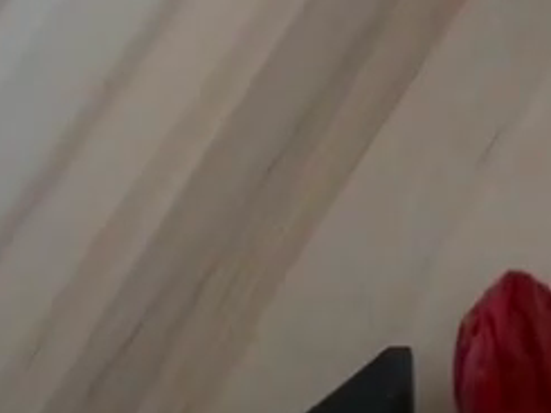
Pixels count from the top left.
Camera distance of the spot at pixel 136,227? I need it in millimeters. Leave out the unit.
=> 136
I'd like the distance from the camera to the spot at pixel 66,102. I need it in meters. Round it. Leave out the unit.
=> 0.15
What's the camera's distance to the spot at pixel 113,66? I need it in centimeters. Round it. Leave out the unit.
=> 15
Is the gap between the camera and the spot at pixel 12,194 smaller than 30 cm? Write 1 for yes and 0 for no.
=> 1
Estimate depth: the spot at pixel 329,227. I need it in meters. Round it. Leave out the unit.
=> 0.12
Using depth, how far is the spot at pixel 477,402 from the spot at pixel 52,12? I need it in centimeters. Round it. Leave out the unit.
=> 11
